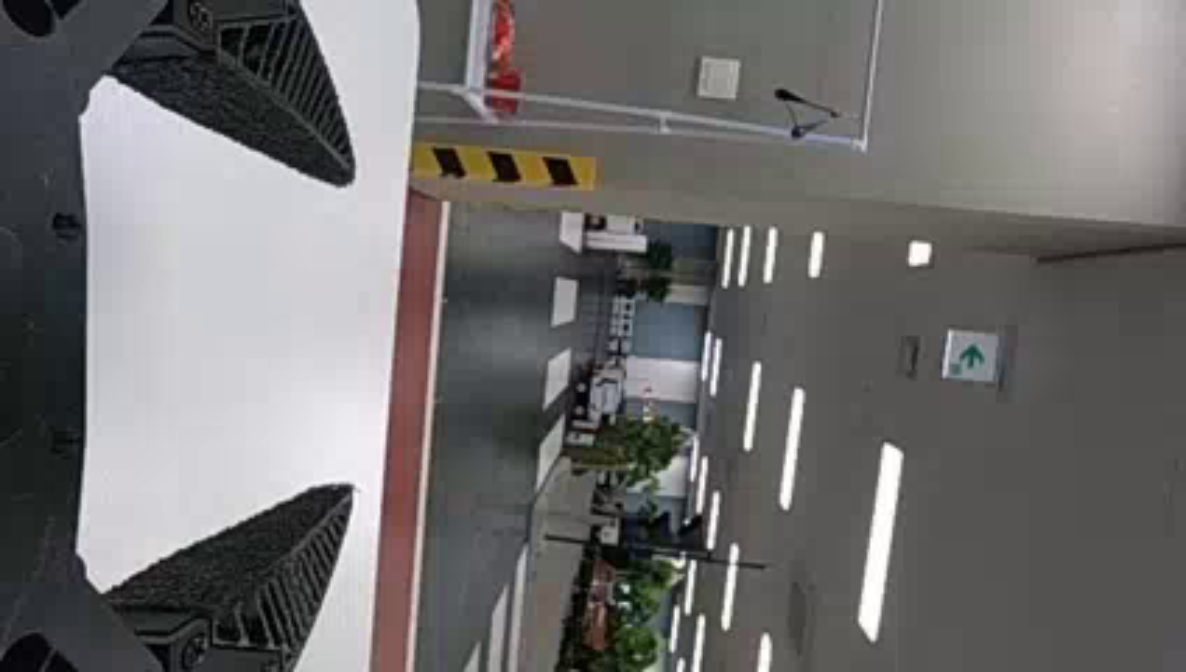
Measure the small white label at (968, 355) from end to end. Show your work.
Real size ≈ 22.9 cm
Opposite edges: (947, 354), (997, 358)
Apparent size = sqrt((997 - 947)^2 + (358 - 354)^2) = 50 px
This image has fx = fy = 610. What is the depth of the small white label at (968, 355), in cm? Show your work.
Depth = focal length * real size / apparent size = 610 * 22.9 / 50 = 279.4 cm
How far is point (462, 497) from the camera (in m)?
3.736
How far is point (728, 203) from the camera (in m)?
2.078
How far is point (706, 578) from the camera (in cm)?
929.3
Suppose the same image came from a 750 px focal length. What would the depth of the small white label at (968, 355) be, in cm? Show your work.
Depth = focal length * real size / apparent size = 750 * 22.9 / 50 = 343.5 cm
